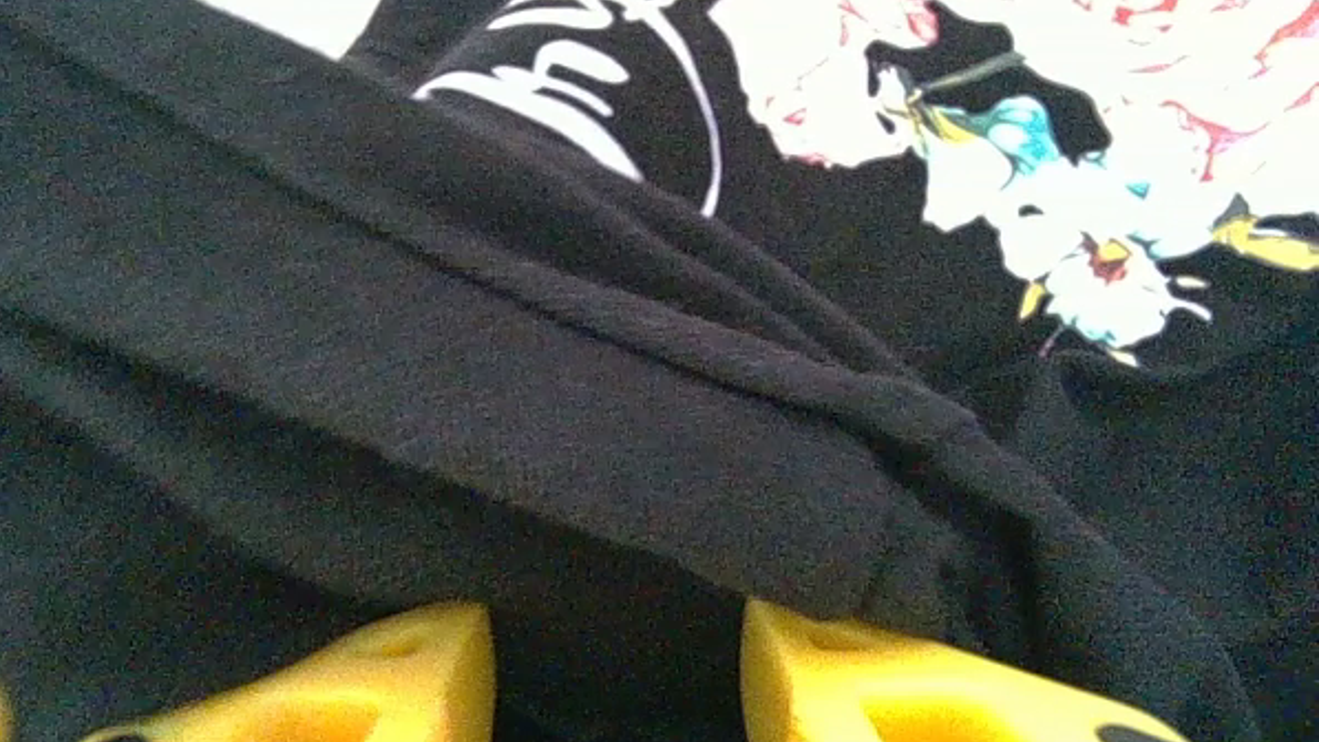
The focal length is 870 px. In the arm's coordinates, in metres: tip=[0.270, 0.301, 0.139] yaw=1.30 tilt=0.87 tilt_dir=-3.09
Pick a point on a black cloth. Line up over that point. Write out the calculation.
Black cloth: pixel (294, 354)
Going straight down, the gripper lands at: (615, 641)
Gap right in the picture ≈ -0.012 m
Gap up in the picture ≈ 0.022 m
Picture right, in the arm's axes = (cos(yaw), sin(yaw)) = (cos(1.30), sin(1.30)) = (0.267, 0.964)
Picture up, in the arm's axes = (-sin(yaw), cos(yaw)) = (-0.964, 0.267)
Move = gap right × picture right + gap up × picture up = -0.012 × (0.267, 0.964) + 0.022 × (-0.964, 0.267) = (-0.024, -0.006) m
Target = tip + move = (0.270, 0.301) + (-0.024, -0.006) = (0.246, 0.295) m
Length of the move = √((-0.024)² + (-0.006)²) = 0.025 m
Lined up before the move (within 0.02 m)? 0.025 ≥ 0.02, so no
